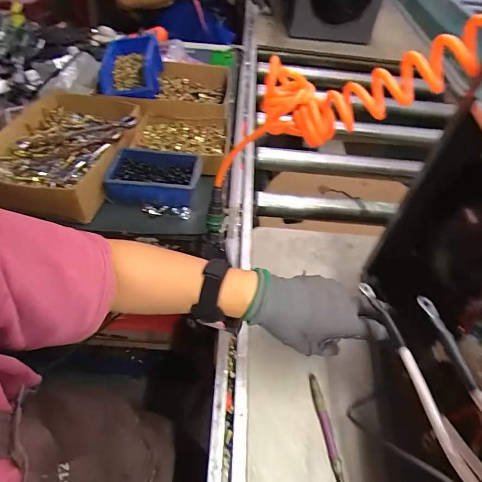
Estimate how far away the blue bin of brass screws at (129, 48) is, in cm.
69.6
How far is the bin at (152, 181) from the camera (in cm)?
57.1
